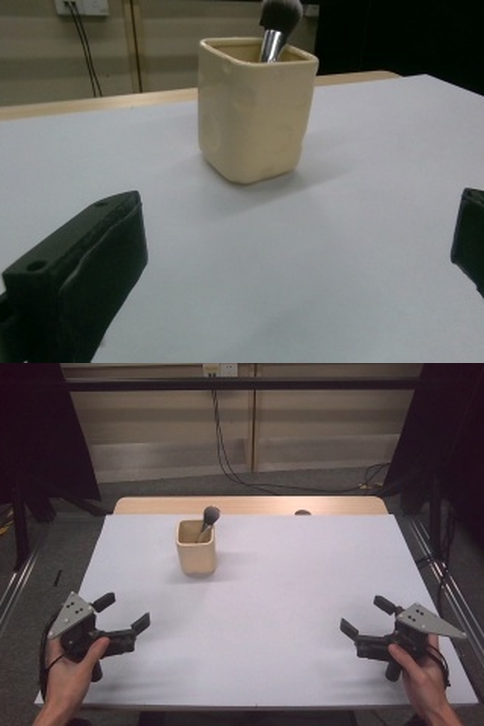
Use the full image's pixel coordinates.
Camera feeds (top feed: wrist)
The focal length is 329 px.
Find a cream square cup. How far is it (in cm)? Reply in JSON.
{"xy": [257, 108], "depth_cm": 24.9}
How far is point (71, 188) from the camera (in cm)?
26.9
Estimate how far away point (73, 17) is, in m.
1.17
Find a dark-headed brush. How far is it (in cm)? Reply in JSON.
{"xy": [278, 23], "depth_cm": 28.3}
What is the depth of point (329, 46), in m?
1.48
